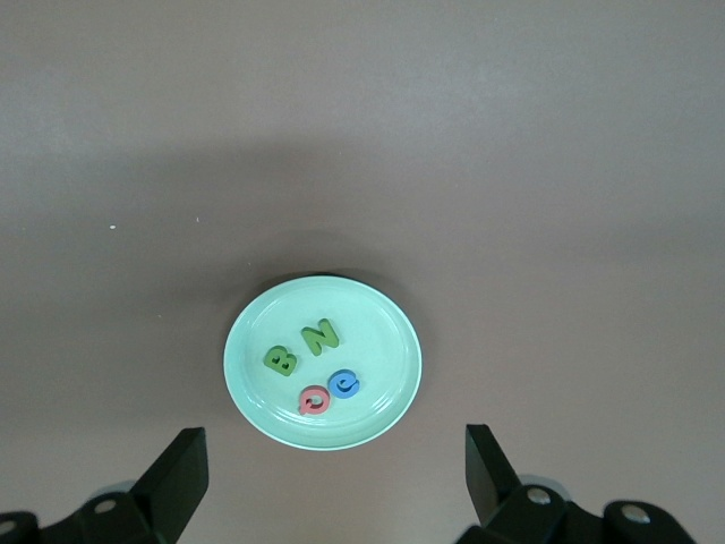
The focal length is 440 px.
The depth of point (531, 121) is 40cm.
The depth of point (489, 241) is 43cm.
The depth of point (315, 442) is 47cm.
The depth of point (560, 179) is 41cm.
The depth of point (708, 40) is 38cm.
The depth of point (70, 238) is 42cm.
